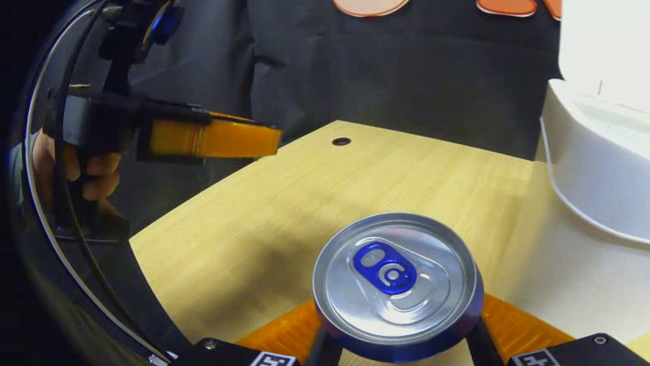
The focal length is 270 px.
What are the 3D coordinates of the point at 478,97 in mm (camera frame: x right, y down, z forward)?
(333, -222, 498)

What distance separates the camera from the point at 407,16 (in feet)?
1.554

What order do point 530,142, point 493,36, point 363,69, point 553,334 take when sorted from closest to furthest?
point 553,334 < point 493,36 < point 530,142 < point 363,69

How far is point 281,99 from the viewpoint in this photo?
3.113 ft

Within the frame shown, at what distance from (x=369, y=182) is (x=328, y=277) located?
17.87 inches

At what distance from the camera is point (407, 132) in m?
0.712

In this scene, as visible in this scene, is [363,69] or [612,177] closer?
[612,177]

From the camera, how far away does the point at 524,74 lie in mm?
381

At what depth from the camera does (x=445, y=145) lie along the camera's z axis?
24.57 inches

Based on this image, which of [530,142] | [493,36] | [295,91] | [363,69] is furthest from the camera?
[295,91]

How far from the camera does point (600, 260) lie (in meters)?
0.083

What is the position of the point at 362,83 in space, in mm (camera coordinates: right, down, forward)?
(93, -317, 701)

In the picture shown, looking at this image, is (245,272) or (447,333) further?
(245,272)

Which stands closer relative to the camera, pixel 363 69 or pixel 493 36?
pixel 493 36

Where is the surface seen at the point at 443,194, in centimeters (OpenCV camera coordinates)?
(21.9, 2.6, 46.2)

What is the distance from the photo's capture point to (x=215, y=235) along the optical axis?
47.2 centimetres

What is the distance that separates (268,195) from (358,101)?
417 millimetres

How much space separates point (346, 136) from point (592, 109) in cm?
64.5

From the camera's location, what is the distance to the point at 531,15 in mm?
285

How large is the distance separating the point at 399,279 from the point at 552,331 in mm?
74

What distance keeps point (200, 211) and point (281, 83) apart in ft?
1.992

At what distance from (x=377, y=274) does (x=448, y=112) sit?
23.81 inches

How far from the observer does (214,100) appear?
3.037ft
